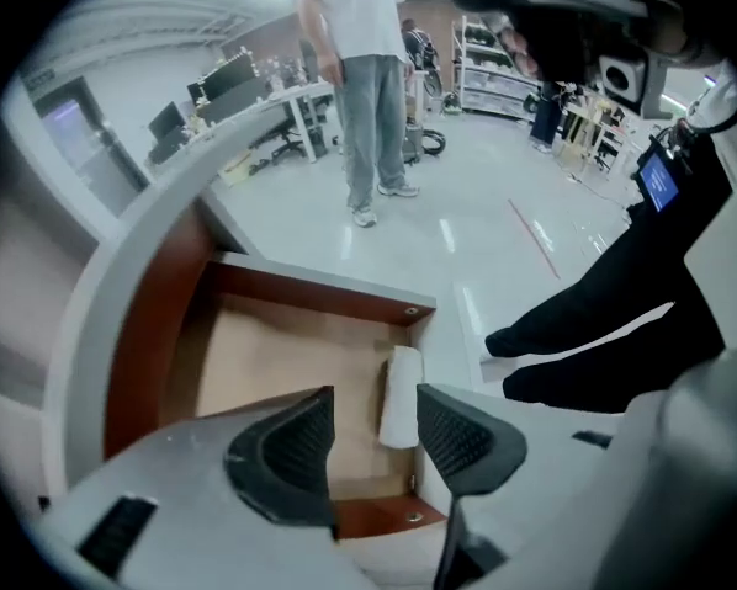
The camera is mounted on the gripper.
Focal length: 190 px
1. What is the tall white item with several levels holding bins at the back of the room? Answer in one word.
Shelf
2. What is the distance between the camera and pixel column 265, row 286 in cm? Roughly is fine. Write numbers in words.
fifteen centimetres
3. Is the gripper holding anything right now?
No, its jaws are open with nothing gripped between them.
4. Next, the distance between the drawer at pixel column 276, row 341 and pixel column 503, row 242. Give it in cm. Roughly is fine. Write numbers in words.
one hundred sixteen centimetres
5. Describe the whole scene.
A gripper with two black, textured fingers is positioned over an open wooden compartment that has a white item inside. Beyond it is a bright room with a shiny pale floor, where several people are standing. Desks with monitors and a white shelving unit fill the background.
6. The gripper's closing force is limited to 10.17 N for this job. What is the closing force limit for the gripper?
The closing force limit is 10.17 N.
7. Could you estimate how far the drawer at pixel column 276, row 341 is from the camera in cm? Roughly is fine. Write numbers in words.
sixteen centimetres
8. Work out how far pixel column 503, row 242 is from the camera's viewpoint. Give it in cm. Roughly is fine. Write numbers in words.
eighty-nine centimetres
